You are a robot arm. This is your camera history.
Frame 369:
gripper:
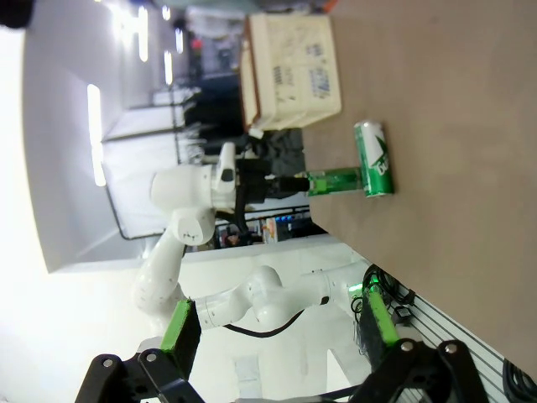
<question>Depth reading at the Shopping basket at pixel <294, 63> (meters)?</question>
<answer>0.64 metres</answer>
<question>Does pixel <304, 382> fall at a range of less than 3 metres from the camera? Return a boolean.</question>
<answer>true</answer>
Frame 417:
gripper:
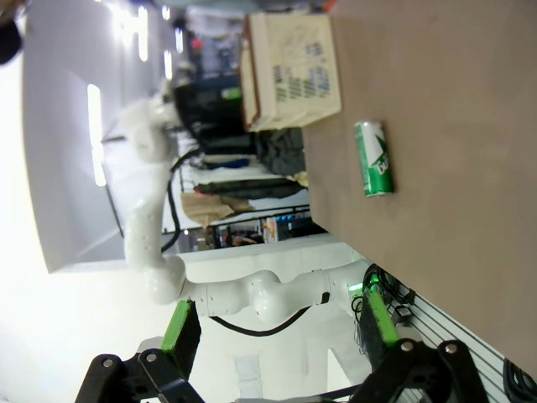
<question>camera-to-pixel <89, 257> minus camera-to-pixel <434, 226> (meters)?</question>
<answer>1.74 metres</answer>
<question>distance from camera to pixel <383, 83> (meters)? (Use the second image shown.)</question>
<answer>0.47 metres</answer>
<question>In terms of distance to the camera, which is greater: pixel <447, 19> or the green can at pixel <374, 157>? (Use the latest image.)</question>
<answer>the green can at pixel <374, 157></answer>
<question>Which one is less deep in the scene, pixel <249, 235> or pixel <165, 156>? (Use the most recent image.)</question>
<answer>pixel <165, 156></answer>
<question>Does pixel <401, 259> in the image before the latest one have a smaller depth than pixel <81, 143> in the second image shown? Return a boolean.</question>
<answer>true</answer>
